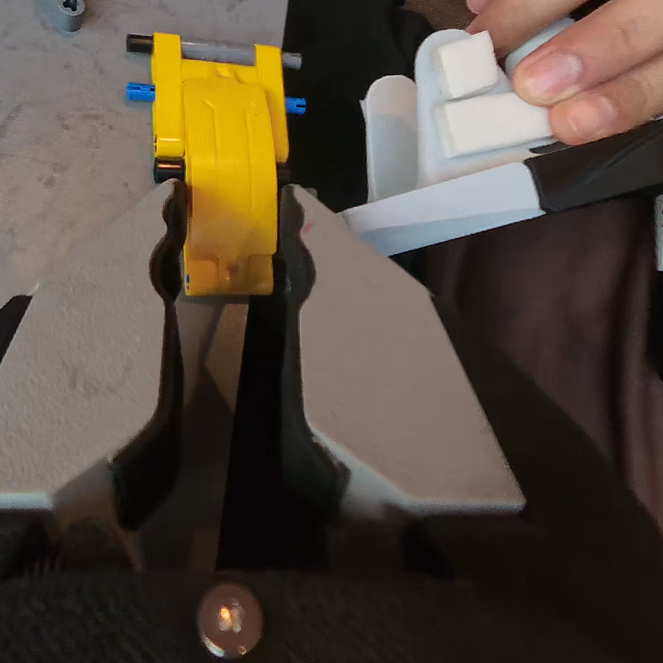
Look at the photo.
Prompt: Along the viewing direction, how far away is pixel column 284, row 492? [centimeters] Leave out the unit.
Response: 15.7

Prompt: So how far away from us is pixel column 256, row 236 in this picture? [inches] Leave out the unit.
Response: 5.6

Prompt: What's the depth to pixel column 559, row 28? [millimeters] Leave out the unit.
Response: 171

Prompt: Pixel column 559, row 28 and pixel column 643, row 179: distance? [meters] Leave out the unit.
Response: 0.059

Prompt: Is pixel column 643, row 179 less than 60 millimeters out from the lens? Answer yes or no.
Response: no

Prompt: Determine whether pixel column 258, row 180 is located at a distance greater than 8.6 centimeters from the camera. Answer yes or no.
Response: yes

